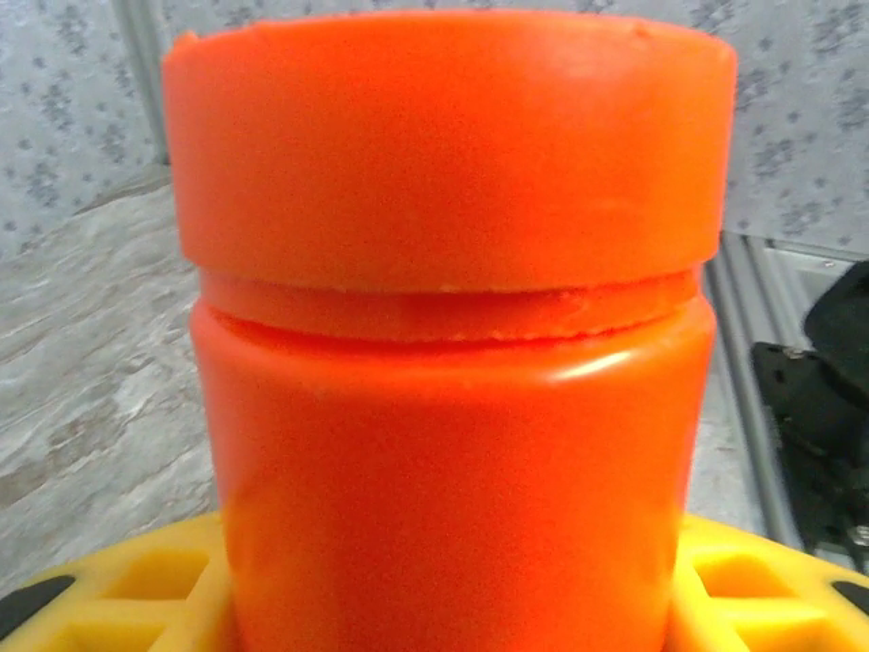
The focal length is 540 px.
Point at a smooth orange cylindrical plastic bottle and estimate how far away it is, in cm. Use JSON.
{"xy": [451, 216], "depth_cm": 4.2}
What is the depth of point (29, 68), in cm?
54.7
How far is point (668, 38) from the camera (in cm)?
4.2
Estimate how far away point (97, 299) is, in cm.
49.9
